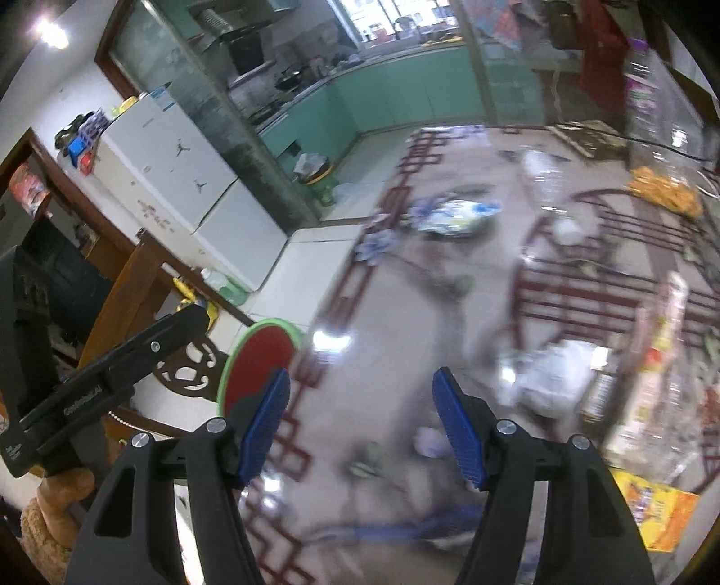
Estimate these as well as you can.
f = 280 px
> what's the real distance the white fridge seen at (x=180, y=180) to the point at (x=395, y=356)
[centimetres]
Close to 152 centimetres.
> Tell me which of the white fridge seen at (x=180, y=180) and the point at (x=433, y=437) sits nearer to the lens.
The point at (x=433, y=437), by the look of it.
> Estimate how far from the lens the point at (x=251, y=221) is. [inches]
Looks like 64 inches.
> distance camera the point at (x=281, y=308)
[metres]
Its depth is about 1.58 metres.
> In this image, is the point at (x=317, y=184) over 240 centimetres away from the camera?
No
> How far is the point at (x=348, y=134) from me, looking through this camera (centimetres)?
About 234 centimetres from the camera.
